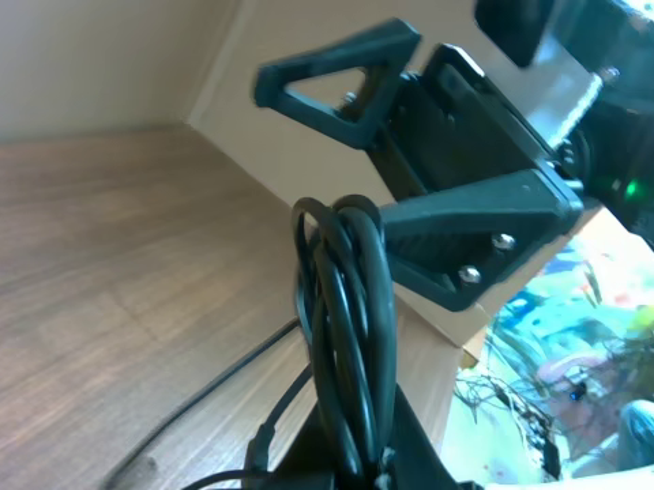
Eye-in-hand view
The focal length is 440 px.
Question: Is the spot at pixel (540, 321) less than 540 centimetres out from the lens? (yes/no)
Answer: yes

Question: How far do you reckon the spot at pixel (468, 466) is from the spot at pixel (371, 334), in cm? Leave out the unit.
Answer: 216

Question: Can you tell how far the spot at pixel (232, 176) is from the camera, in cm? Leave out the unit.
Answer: 96

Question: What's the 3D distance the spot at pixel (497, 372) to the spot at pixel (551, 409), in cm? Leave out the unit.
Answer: 36

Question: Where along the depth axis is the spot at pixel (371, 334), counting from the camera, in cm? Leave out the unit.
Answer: 7

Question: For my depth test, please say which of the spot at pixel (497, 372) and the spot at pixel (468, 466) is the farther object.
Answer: spot at pixel (497, 372)

